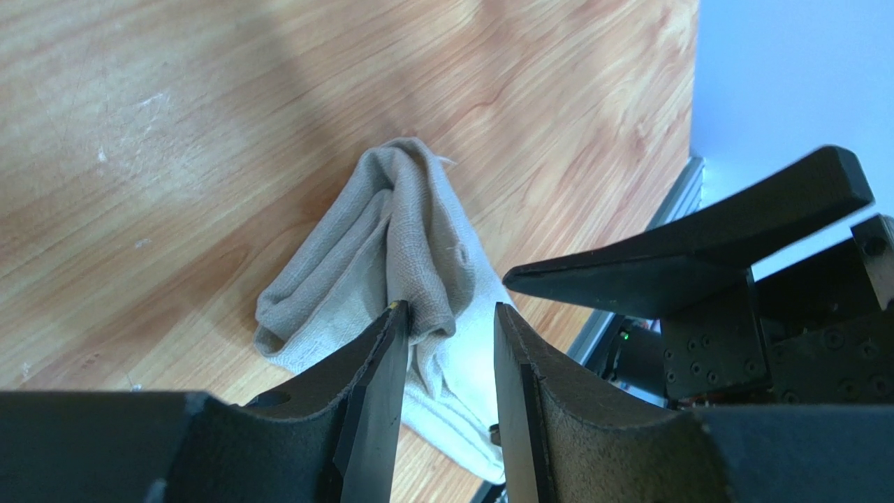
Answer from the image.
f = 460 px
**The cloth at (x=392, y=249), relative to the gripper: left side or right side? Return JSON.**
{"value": "left"}

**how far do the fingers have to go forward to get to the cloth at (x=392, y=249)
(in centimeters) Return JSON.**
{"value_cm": 2.3}

